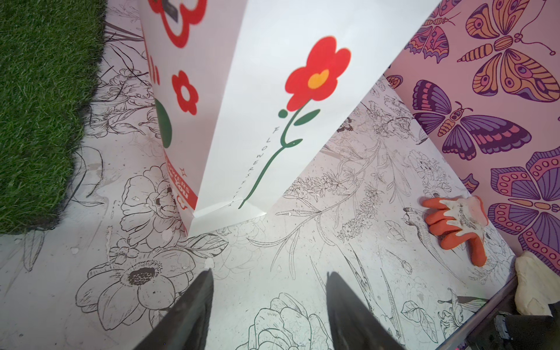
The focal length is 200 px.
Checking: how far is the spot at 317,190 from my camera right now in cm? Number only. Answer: 34.4
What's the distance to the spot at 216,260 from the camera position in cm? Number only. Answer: 23.2
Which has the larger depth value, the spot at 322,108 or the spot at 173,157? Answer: spot at 173,157
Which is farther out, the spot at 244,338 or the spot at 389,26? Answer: spot at 244,338
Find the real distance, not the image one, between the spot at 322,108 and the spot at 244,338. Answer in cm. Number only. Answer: 22.7
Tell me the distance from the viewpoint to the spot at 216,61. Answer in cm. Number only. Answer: 7.6
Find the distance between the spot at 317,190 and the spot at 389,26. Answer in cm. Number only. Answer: 27.0
